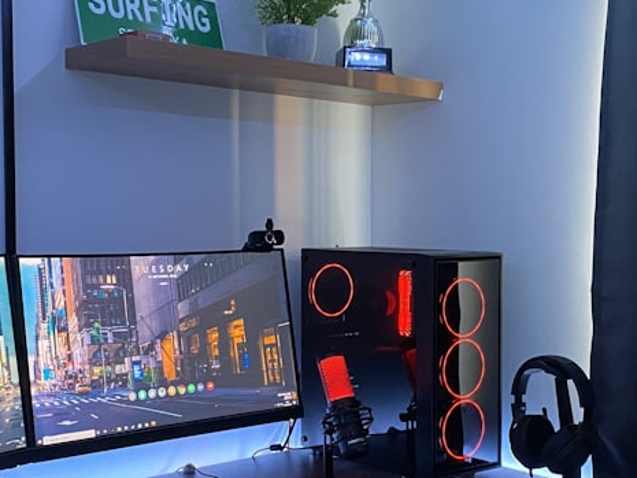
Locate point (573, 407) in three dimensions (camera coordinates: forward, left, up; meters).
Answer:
(2.03, -0.53, -0.35)

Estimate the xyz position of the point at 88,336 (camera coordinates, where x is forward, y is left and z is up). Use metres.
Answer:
(1.71, 0.40, -0.17)

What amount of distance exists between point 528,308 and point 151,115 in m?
0.91

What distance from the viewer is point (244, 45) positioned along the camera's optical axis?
221 cm

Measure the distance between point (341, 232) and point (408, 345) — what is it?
539 millimetres

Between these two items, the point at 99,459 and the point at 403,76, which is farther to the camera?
the point at 403,76

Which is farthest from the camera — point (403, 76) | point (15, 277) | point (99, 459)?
point (403, 76)

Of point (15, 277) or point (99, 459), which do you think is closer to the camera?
point (15, 277)

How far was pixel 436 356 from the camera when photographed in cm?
193

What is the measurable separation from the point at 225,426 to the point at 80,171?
0.58 meters

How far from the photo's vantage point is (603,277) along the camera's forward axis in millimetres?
1895

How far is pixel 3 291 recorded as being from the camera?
1.62 meters

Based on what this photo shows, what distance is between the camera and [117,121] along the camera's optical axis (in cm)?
201

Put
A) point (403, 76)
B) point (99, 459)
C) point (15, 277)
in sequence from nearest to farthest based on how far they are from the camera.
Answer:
1. point (15, 277)
2. point (99, 459)
3. point (403, 76)

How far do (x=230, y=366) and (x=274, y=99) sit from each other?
689 millimetres

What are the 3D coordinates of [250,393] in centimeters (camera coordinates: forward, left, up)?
(192, 13, -30)

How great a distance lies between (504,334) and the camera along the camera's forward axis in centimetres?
219

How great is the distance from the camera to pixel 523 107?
2144 millimetres

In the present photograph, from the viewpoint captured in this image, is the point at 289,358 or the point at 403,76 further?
the point at 403,76

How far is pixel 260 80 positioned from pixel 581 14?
676 mm

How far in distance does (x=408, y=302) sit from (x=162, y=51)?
68cm

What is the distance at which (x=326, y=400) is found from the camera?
208 cm

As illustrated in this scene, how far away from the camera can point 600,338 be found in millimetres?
1902
